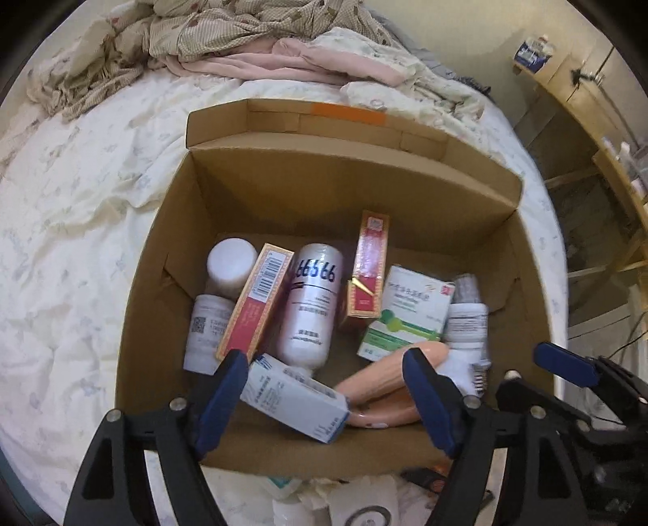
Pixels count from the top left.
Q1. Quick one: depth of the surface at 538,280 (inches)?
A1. 5.9 in

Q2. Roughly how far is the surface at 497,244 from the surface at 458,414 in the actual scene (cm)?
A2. 20.0 cm

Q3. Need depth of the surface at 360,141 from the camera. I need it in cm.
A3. 28.6 cm

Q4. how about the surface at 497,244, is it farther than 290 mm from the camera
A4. no

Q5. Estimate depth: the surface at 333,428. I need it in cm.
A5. 12.8 cm

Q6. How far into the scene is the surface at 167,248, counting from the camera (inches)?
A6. 5.3 in

